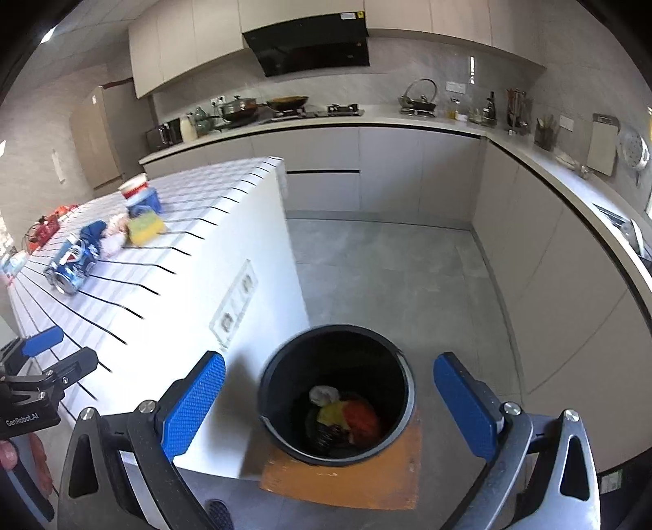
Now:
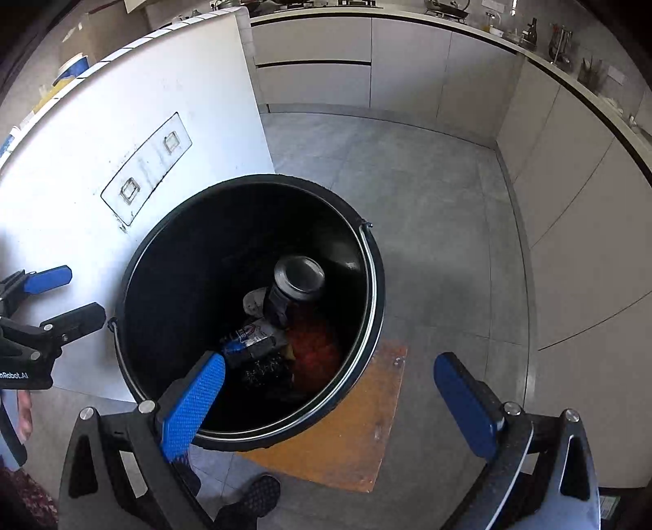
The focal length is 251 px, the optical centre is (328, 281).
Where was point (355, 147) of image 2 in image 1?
[352, 252]
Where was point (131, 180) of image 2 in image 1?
[227, 315]
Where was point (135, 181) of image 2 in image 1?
[229, 315]
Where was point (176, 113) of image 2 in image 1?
[248, 260]
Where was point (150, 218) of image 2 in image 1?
[239, 341]
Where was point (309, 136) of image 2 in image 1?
[311, 243]
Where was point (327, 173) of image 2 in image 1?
[331, 281]
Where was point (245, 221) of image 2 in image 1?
[324, 349]
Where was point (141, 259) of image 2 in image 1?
[268, 377]
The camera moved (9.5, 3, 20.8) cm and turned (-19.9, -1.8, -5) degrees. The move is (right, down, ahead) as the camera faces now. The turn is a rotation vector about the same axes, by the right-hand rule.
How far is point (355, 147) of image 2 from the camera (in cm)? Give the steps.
In image 1: (352, 252)
Lens distortion: too large to triangulate
Depth by eye ≈ 126.0 cm
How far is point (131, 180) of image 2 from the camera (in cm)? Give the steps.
In image 1: (227, 315)
Lens distortion: too large to triangulate
Depth by eye ≈ 24.9 cm
